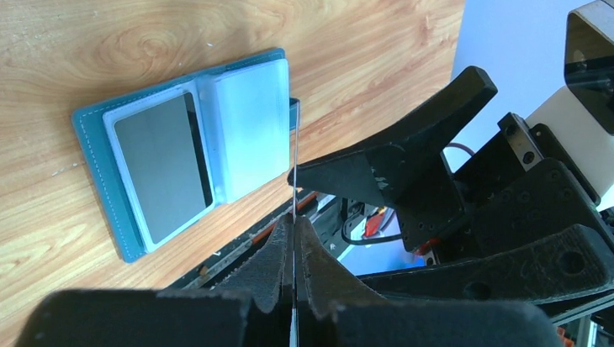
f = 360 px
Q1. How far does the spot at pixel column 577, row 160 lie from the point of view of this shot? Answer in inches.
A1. The spot at pixel column 577, row 160 sits about 6.3 inches away.

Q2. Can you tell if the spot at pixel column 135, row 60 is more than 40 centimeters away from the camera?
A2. No.

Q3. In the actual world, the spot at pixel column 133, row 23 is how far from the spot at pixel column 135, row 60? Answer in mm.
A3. The distance is about 19 millimeters.

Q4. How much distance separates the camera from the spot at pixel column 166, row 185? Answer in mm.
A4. The spot at pixel column 166, row 185 sits about 223 millimeters away.

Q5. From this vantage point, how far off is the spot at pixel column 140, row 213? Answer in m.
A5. The camera is 0.212 meters from the spot at pixel column 140, row 213.

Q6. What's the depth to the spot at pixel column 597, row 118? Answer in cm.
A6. That's 15.3 centimeters.

